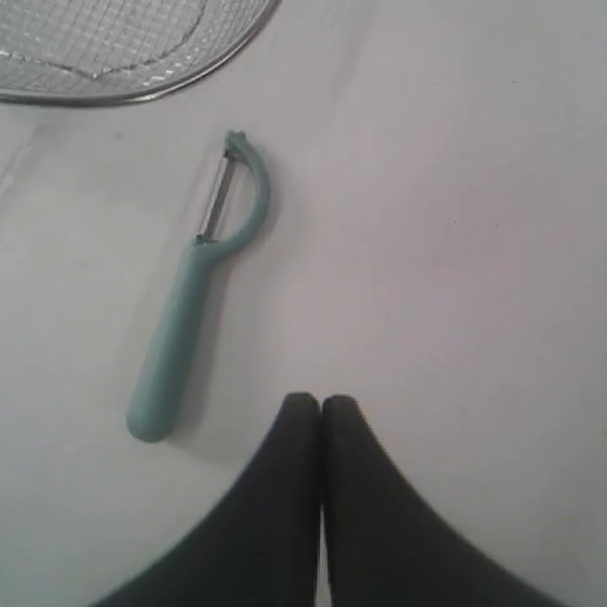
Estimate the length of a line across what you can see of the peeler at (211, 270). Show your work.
Physical span: about 15.6 cm
Edge pixels: (149, 442), (255, 151)
Apparent span = sqrt((255 - 149)^2 + (442 - 151)^2) = 310 px
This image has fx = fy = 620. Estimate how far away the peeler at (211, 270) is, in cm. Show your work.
Distance from the camera = focal length * physical span / apparent span = 620 * 15.6 / 310 = 31.2 cm
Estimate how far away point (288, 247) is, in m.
0.332
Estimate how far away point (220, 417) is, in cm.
31.5
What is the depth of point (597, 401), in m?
0.333
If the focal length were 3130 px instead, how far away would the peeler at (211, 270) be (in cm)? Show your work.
Distance from the camera = focal length * physical span / apparent span = 3130 * 15.6 / 310 = 157.5 cm
